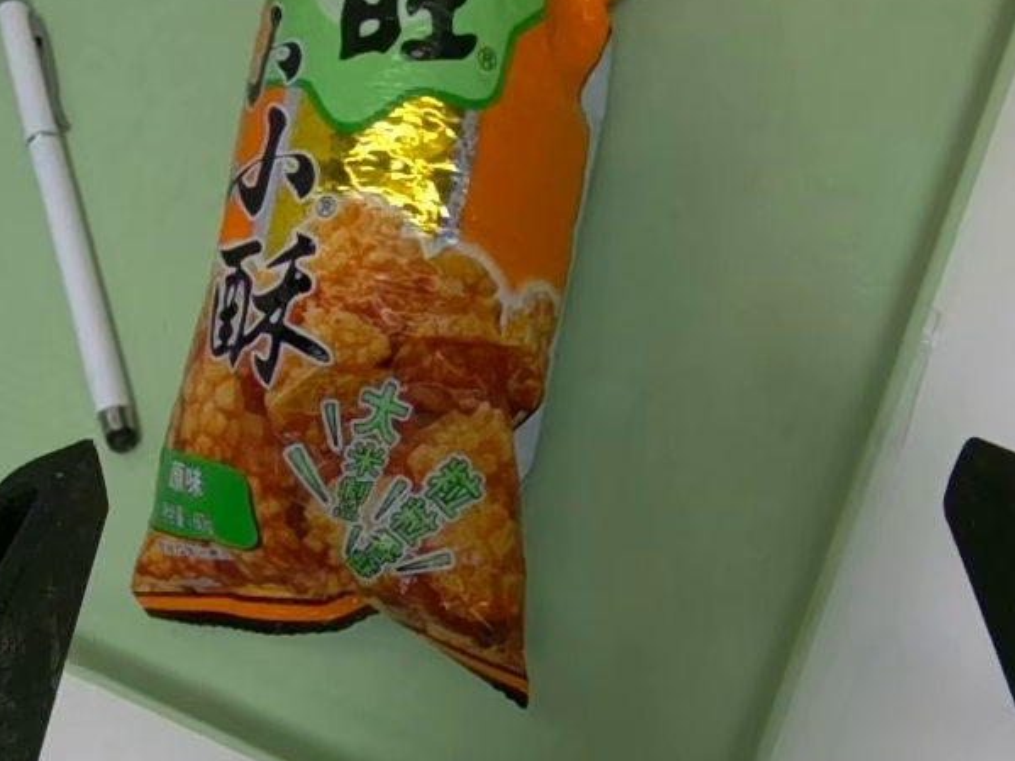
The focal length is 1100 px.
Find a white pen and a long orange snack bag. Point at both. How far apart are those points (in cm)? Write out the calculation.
White pen: pixel (16, 19), depth ≈ 30.4 cm
Long orange snack bag: pixel (354, 426), depth ≈ 21.7 cm
Offset in the image plane ≈ 15.7 cm
Depth offset = 30.4 − 21.7 = 8.7 cm
Distance = √(offset in the image plane² + depth offset²) = √(15.7² + 8.7²) = 17.9 cm
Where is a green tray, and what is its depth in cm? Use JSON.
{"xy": [820, 22], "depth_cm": 23.9}
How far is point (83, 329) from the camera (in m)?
0.284
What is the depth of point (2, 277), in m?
0.304
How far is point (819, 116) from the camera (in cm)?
23.7
